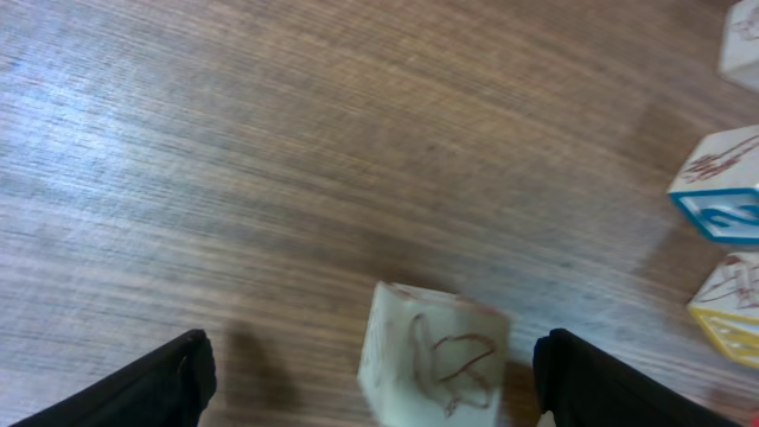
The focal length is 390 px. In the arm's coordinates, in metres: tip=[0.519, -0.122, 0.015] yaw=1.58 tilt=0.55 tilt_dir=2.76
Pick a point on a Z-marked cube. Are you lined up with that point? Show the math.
Z-marked cube: pixel (713, 190)
Going straight down, the gripper lands at: (377, 350)
Offset right in the image ≈ 0.118 m
Offset up in the image ≈ 0.045 m
Image right, in the arm's axes = (cos(yaw), sin(yaw)) = (cos(1.58), sin(1.58)) = (-0.009, 1.000)
Image up, in the arm's axes = (-sin(yaw), cos(yaw)) = (-1.000, -0.009)
Move = offset right × image right + offset up × image up = 0.118 × (-0.009, 1.000) + 0.045 × (-1.000, -0.009) = (-0.046, 0.118) m
Goal = tip + move = (0.519, -0.122) + (-0.046, 0.118) = (0.473, -0.004) m
Distance to move = √((-0.046)² + 0.118²) = 0.127 m
Lined up (within 0.02 m)? 0.127 ≥ 0.02, so no
